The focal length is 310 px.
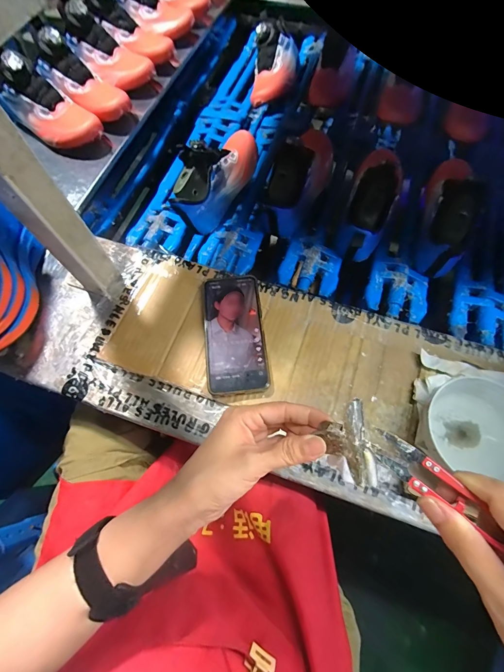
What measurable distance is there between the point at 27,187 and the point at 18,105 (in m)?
0.42

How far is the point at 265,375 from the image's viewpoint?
0.38 metres

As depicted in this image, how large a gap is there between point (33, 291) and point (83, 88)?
1.293ft

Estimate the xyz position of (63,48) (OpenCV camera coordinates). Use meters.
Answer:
(-0.322, -0.491, 0.522)

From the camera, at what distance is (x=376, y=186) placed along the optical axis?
17.41 inches

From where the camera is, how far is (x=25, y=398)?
696 mm

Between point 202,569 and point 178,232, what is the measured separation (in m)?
0.51

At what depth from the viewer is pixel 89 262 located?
38.9 centimetres

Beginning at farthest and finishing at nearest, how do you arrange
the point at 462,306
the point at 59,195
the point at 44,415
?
the point at 44,415 → the point at 462,306 → the point at 59,195

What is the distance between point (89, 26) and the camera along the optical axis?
1.801 ft

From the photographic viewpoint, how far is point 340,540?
1.01 metres

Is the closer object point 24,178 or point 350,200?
point 24,178

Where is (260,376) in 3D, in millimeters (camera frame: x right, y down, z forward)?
(11, 50, 379)

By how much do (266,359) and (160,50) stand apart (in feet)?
2.16

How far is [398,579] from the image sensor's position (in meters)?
0.89

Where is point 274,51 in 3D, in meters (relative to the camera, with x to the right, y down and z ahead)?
(0.048, -0.607, 0.651)

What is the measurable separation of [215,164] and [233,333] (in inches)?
12.09

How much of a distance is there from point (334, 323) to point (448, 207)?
24.9 cm

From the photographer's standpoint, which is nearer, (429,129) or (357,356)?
(357,356)

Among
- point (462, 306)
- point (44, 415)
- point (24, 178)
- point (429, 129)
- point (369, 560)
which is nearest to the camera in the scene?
point (24, 178)

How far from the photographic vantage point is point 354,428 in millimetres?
221

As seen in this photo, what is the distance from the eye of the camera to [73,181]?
1.769 feet

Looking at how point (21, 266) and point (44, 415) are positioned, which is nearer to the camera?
point (21, 266)
